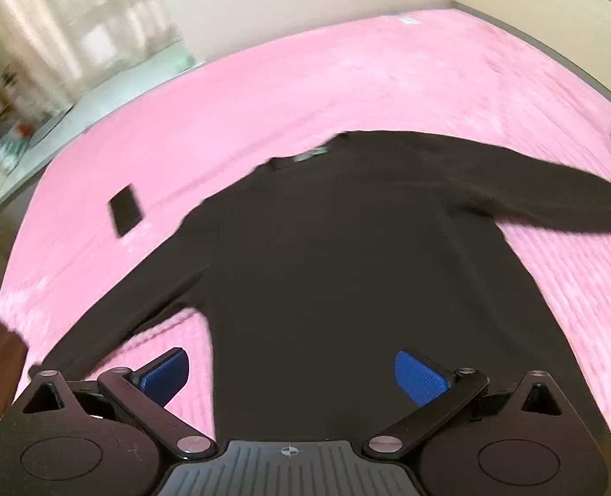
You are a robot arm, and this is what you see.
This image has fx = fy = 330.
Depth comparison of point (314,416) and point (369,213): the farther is point (369,213).
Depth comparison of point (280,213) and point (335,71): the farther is point (335,71).
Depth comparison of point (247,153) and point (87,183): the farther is point (87,183).
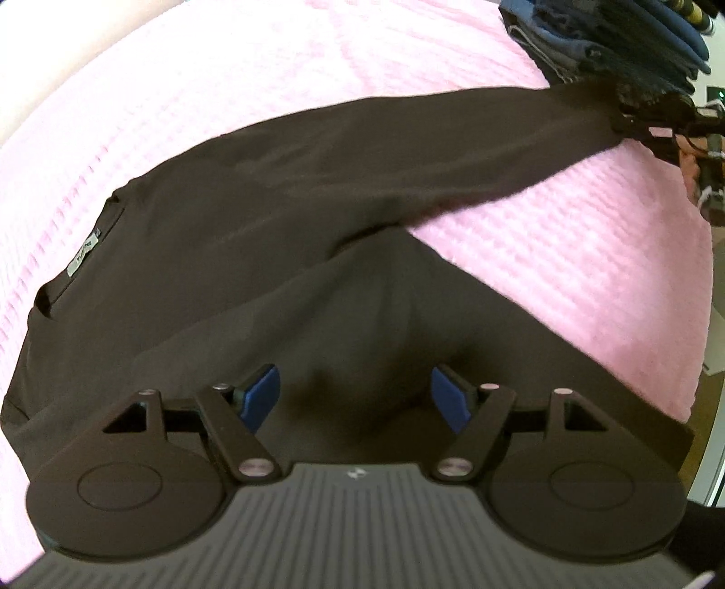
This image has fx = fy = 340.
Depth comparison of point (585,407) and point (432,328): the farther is point (432,328).
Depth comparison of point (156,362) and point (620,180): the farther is point (620,180).
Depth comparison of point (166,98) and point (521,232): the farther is point (166,98).
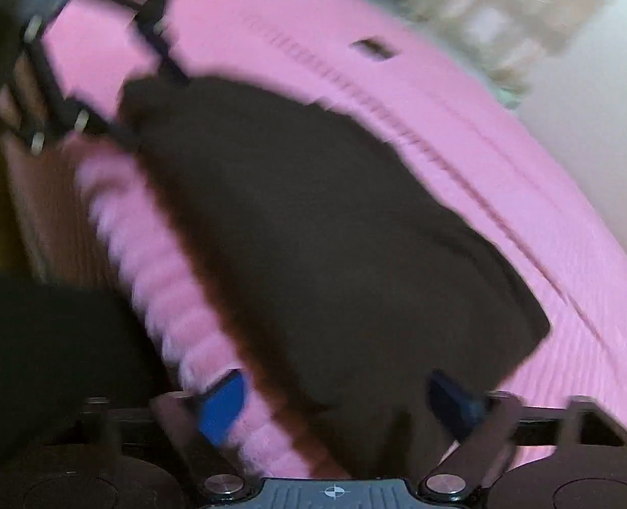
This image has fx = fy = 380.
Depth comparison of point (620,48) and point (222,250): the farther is point (620,48).
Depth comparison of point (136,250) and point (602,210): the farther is point (602,210).
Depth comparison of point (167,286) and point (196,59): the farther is point (196,59).
